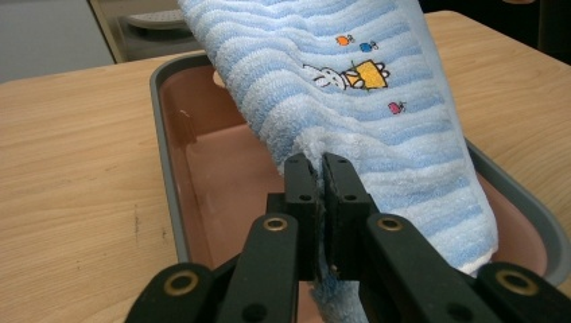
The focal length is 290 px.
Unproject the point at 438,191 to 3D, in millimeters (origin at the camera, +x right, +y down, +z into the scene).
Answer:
(83, 16, 159)

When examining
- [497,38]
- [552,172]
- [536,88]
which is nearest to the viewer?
[552,172]

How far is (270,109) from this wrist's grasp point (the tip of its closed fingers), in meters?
0.037

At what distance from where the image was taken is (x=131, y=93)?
37.0 centimetres

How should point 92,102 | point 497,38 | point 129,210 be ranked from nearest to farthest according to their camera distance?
point 129,210 < point 92,102 < point 497,38

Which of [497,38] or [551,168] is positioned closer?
[551,168]

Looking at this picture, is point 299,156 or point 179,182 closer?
point 299,156

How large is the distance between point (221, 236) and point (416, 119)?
0.556ft

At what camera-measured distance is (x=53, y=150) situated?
300 mm

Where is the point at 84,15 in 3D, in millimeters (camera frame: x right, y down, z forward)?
(-755, -548, 1084)

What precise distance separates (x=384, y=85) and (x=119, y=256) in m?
0.231

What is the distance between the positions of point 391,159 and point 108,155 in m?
0.277

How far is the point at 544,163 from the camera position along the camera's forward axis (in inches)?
12.29

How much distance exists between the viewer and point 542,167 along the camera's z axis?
30.8cm

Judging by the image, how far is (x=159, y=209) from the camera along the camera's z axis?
256 mm

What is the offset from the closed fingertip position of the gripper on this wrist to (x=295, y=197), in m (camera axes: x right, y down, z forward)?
(-0.007, 0.002, -0.033)

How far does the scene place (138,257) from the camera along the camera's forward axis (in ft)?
0.742

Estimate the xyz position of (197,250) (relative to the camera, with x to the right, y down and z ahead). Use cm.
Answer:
(-5.2, 5.2, 17.1)

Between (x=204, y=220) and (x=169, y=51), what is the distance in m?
1.588

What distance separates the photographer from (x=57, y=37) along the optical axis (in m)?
1.089

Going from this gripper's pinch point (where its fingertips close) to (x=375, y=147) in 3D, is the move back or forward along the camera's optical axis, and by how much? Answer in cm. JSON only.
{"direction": "forward", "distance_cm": 4.6}

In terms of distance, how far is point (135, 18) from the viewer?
5.324ft

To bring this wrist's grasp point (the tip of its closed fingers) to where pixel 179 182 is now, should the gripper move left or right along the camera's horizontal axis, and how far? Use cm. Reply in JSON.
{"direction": "left", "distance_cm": 7.8}

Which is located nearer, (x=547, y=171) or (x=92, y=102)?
(x=547, y=171)

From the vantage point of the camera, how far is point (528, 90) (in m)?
0.407

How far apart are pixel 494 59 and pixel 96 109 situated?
1.916ft

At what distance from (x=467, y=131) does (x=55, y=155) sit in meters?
0.453
